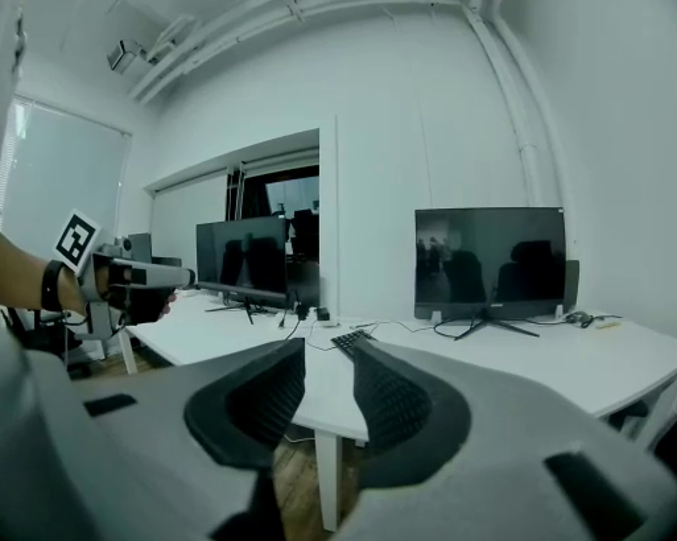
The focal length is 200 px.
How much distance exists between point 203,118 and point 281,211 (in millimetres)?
1271

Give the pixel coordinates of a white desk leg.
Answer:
(327, 479)

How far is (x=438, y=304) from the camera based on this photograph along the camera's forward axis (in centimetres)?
71.2

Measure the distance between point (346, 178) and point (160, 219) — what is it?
2129 millimetres

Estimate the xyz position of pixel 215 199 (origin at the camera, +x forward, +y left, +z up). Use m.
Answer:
(1.412, 1.025, 0.566)

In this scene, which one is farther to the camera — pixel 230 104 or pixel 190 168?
pixel 190 168

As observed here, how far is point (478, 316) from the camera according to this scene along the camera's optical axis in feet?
2.494

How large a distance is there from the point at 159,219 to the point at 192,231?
0.716m

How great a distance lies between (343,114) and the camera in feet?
3.062

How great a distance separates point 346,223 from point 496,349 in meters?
0.822

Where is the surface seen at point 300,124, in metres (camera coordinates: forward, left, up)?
(0.998, 0.229, 0.882)

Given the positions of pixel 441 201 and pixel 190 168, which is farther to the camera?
pixel 190 168

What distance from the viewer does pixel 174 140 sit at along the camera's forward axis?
1371 mm

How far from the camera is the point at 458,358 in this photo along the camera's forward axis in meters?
0.542

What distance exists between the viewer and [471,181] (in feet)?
2.676

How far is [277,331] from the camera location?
0.759 meters

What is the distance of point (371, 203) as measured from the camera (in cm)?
94.9

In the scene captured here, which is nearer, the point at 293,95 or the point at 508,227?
the point at 508,227
